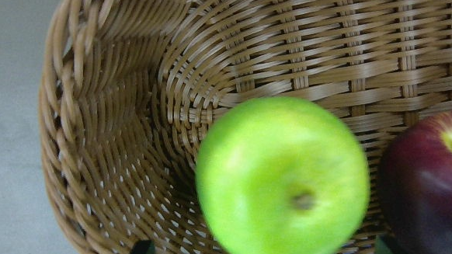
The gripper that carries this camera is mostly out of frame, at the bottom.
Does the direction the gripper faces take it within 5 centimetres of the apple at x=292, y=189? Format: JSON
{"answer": true}
